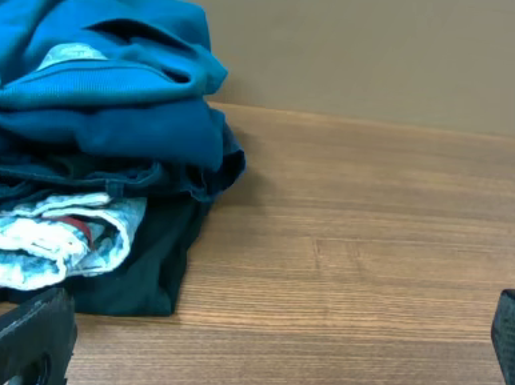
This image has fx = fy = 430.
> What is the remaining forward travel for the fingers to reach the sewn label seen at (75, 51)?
Something like 21.5 centimeters.
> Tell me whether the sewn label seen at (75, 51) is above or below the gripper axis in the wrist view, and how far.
Around 1.1 centimeters up, I think.
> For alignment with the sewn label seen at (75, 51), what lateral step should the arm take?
14.0 centimeters left, more or less.
